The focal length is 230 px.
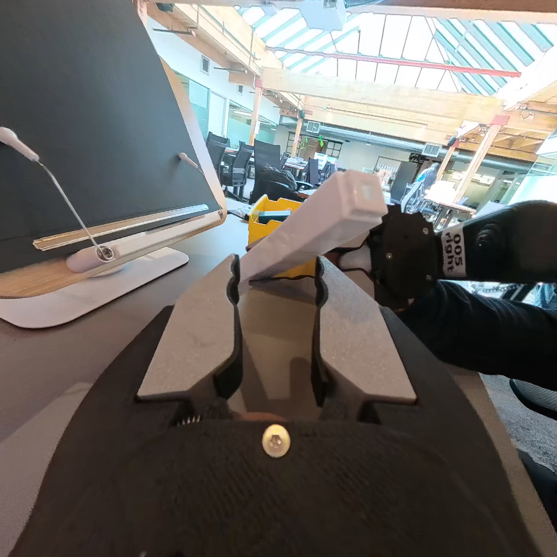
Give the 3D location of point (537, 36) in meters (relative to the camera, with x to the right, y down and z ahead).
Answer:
(4.139, -3.865, 3.735)

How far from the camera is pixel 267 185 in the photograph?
206.8 centimetres

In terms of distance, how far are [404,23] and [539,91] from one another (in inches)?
105.43

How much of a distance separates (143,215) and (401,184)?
5693 mm

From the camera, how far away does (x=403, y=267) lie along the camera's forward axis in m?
0.194

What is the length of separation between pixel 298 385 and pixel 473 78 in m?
7.594

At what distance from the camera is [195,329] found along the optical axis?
82mm

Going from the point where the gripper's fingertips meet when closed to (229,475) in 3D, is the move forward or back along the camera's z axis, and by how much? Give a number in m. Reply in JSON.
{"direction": "back", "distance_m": 0.108}

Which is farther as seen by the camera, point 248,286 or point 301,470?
point 248,286

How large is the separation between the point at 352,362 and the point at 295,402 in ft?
0.525

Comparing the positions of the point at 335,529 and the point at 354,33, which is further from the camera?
the point at 354,33

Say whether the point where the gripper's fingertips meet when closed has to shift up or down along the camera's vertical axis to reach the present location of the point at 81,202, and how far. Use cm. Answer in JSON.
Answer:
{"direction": "up", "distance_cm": 4.6}

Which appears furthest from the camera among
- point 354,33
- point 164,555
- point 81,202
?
point 354,33

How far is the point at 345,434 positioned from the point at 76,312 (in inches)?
11.52

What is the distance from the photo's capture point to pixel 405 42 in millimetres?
4690

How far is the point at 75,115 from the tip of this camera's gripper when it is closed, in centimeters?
21.5

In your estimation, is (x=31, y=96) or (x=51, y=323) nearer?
(x=31, y=96)

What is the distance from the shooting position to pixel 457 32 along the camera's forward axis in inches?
165.34

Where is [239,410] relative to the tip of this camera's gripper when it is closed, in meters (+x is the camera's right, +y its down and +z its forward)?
(-0.031, 0.122, 0.037)

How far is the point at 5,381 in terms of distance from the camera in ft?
0.567

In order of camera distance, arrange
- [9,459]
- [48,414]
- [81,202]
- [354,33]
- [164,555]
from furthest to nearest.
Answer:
[354,33], [81,202], [48,414], [9,459], [164,555]

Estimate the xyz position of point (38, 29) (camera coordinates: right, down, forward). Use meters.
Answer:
(-0.190, -0.198, 0.185)

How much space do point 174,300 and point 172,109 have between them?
10.30 inches

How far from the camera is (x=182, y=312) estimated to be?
8.9cm

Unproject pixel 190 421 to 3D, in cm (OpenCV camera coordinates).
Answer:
(-2.5, 4.0, 6.6)

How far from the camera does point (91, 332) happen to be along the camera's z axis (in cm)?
22.7

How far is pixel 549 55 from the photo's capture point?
3.876m
